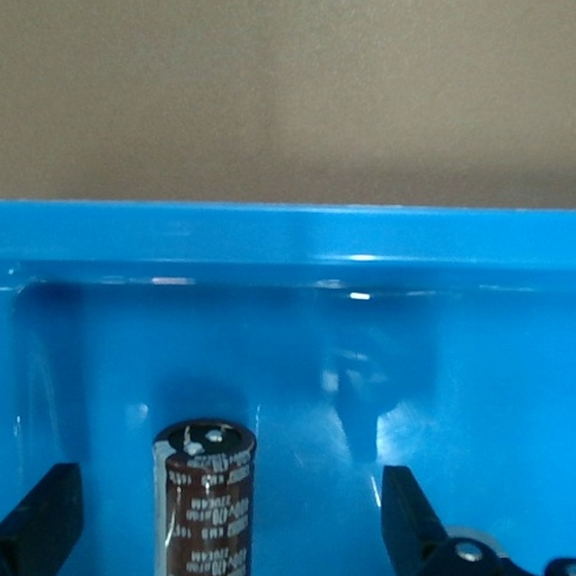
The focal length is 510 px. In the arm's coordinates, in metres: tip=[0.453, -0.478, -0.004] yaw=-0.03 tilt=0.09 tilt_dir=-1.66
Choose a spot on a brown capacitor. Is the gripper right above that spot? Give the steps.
Brown capacitor: at (209, 534)
Going straight down, the gripper lands at: (232, 494)
Offset right in the picture ≈ -0.005 m
Offset up in the picture ≈ 0.002 m
Picture right, in the arm's axes = (cos(yaw), sin(yaw)) = (cos(-0.03), sin(-0.03)) = (1.000, -0.030)
Picture up, in the arm's axes = (-sin(yaw), cos(yaw)) = (0.030, 1.000)
Move = offset right × picture right + offset up × picture up = -0.005 × (1.000, -0.030) + 0.002 × (0.030, 1.000) = (-0.005, 0.002) m
Goal = tip + move = (0.453, -0.478) + (-0.005, 0.002) = (0.448, -0.476) m
Distance to move = √((-0.005)² + 0.002²) = 0.005 m
Lined up (within 0.02 m)? 0.005 < 0.02, so yes
